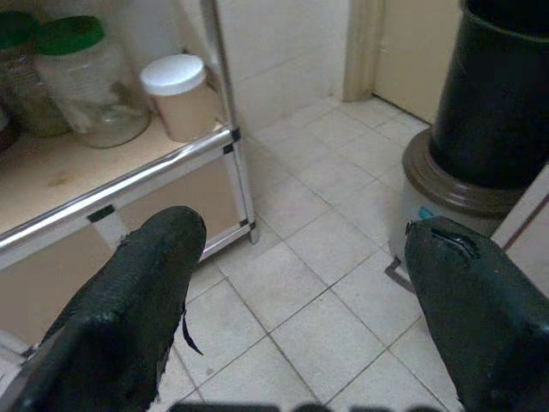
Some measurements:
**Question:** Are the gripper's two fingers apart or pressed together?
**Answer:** They are apart.

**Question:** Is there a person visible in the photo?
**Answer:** No.

**Question:** Distance from the green-lidded jar at column 87, row 81 to the white-lidded tub at column 177, row 99 in centimetres? Use a full sentence.
**Answer:** Going straight from the white-lidded tub at column 177, row 99 to the green-lidded jar at column 87, row 81 covers 15.4 centimetres.

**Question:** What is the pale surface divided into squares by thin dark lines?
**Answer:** It is a tiled floor.

